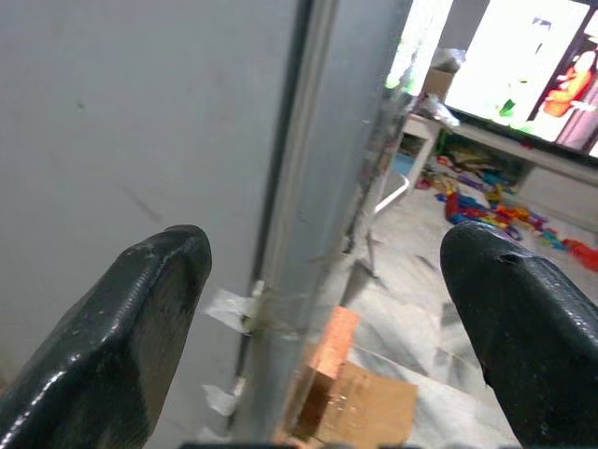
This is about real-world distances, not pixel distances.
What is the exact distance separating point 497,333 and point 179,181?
0.536ft

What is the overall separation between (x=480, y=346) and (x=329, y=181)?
109 millimetres

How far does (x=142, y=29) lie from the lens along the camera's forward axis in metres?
0.166

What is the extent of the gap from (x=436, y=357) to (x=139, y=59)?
3.708 feet

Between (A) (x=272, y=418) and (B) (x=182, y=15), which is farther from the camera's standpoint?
(A) (x=272, y=418)

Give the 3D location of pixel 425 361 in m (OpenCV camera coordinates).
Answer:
(0.351, 0.388, 1.076)

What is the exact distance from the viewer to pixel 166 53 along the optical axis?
0.544 feet

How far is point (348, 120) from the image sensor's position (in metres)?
0.165

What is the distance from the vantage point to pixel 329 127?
6.35 inches

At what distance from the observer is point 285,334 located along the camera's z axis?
24.1 centimetres

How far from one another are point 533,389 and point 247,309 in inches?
6.97

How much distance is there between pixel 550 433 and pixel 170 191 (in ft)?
0.608

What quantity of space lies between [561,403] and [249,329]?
0.197 m

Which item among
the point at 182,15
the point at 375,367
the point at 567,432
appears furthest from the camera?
the point at 375,367

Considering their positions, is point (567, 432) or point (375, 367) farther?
point (375, 367)

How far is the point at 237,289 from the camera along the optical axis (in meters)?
0.218

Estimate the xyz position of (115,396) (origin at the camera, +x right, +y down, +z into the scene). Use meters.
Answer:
(-0.029, 0.027, 0.059)

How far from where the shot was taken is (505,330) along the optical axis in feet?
0.238

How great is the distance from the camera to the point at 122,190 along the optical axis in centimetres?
21.9

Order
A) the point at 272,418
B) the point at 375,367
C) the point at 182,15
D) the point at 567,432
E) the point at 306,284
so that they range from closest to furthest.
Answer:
the point at 567,432 < the point at 182,15 < the point at 306,284 < the point at 272,418 < the point at 375,367

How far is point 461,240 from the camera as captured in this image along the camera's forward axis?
0.300ft

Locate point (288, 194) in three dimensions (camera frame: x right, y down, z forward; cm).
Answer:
(-0.6, -1.4, 17.6)

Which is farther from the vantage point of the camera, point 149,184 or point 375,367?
point 375,367
